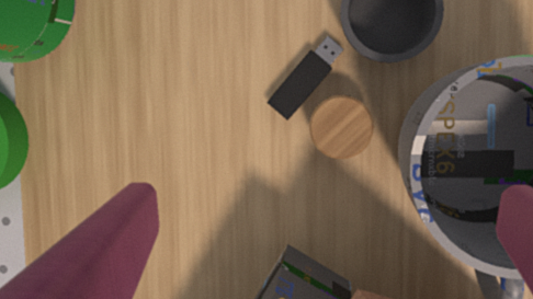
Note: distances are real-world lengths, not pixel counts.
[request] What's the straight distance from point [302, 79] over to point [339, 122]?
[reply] 0.034 m
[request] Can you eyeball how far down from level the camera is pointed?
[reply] 79 degrees
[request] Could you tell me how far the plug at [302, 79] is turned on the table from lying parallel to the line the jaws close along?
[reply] 50 degrees
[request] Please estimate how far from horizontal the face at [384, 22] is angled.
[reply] 0 degrees
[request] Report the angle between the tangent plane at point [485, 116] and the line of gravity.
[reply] 90 degrees
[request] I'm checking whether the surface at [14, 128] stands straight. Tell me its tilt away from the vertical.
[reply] 0 degrees
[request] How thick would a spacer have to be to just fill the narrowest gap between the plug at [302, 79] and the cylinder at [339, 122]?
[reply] 0.007 m
